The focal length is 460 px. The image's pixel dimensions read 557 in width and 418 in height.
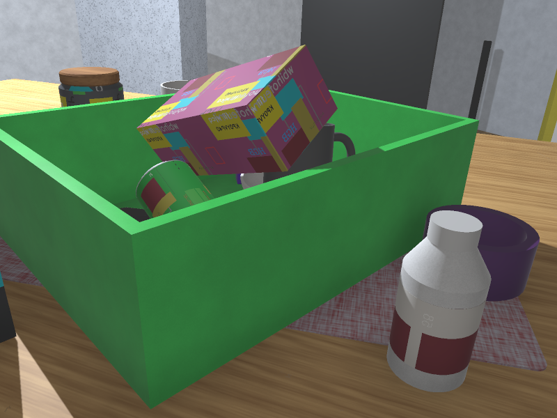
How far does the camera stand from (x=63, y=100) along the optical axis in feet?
1.979

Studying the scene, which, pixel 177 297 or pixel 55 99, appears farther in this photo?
pixel 55 99

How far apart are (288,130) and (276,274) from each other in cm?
12.2

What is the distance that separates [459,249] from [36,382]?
27.9 centimetres

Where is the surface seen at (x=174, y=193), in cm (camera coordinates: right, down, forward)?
(-8.3, -1.2, 36.7)

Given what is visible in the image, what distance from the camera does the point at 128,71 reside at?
2.669 metres

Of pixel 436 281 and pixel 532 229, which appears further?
pixel 532 229

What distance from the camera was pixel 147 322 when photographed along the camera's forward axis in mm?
258

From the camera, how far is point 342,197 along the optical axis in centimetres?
35.5

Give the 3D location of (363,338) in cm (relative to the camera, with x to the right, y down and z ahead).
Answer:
(6.4, 9.7, 34.7)

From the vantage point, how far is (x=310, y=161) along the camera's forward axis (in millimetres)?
474

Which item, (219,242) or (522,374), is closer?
(219,242)

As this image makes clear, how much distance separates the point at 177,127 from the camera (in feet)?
1.397

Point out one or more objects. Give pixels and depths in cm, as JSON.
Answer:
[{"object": "box", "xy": [244, 116], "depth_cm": 35.8}, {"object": "bottle", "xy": [439, 304], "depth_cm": 27.5}]

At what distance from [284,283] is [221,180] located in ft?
1.027

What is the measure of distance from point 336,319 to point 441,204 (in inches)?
7.83

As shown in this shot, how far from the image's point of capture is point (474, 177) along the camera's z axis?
686mm

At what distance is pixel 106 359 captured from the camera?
0.321 metres
